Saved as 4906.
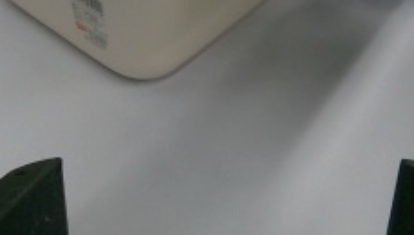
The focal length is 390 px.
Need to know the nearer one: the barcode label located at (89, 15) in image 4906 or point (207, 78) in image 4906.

the barcode label located at (89, 15) in image 4906

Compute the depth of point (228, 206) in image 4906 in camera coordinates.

22.2 cm

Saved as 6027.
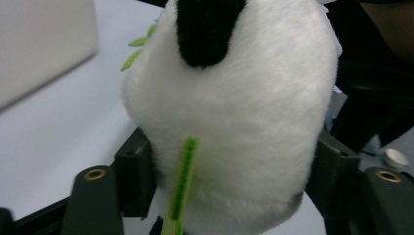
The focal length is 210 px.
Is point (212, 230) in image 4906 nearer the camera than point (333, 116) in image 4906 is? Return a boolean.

true

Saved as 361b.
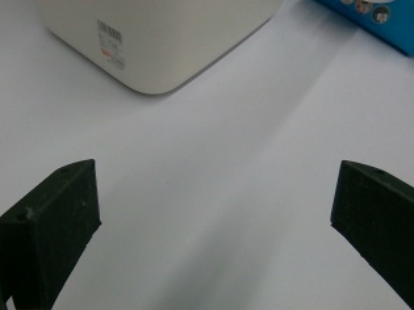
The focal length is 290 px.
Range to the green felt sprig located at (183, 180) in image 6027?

7.0 cm

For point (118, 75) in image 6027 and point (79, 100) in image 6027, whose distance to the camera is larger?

point (118, 75) in image 6027

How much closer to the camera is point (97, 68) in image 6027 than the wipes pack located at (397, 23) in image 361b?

6.2 cm

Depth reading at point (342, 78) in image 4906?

30.1 cm

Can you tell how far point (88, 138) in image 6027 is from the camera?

20.8 cm

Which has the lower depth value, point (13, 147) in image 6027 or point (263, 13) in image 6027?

point (263, 13) in image 6027

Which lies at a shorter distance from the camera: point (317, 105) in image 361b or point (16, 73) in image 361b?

point (16, 73) in image 361b

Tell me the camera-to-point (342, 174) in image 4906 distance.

24.6 cm

